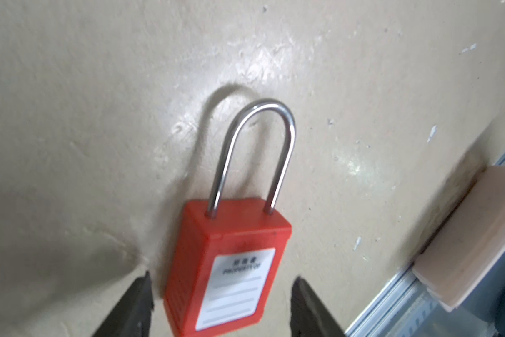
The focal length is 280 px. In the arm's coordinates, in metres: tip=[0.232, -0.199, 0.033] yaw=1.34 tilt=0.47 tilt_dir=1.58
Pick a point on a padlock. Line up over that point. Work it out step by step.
Padlock: pixel (229, 252)
Where the gripper would land: (214, 286)
Gap right in the image ≈ 0.006 m
Gap up in the image ≈ 0.012 m
Image right, in the arm's axes = (cos(yaw), sin(yaw)) = (cos(1.34), sin(1.34)) = (0.229, 0.973)
Image up, in the arm's axes = (-sin(yaw), cos(yaw)) = (-0.973, 0.229)
Move = gap right × image right + gap up × image up = 0.006 × (0.229, 0.973) + 0.012 × (-0.973, 0.229) = (-0.010, 0.009) m
Target = tip + move = (0.232, -0.199) + (-0.010, 0.009) = (0.222, -0.190) m
Length of the move = √((-0.010)² + 0.009²) = 0.013 m
Lined up to begin with (within 0.02 m)? 0.013 < 0.02, so yes
